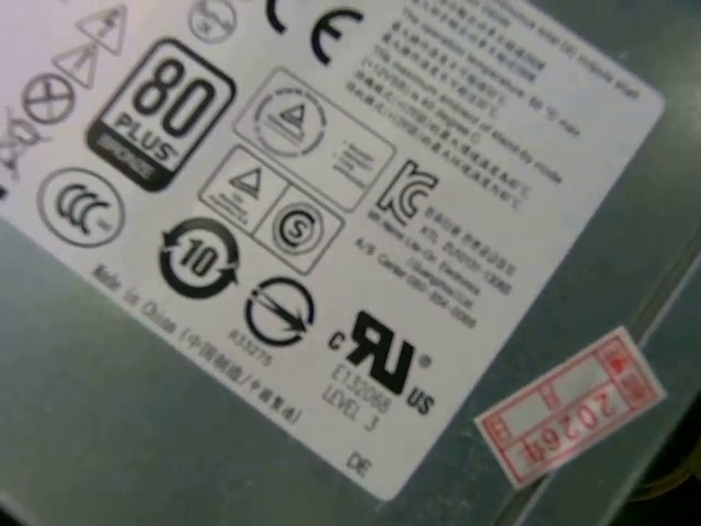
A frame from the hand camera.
If the red-and-white sticker at 607,384 slid into the white printed label at 334,194, which way would the white printed label at 334,194 get knocked from the camera's view, right or left?
left
Suppose a bug flipped the camera feed horizontally. Would the red-and-white sticker at 607,384 then show up to the right or left of the white printed label at 334,194?
left
